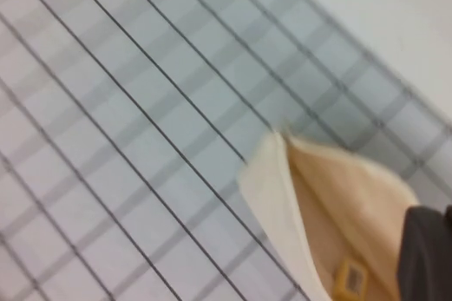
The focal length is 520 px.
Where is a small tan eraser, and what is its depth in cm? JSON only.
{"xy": [349, 279], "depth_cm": 42.0}
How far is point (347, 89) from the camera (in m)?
0.515
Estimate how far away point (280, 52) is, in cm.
52.8
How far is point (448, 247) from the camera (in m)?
0.096
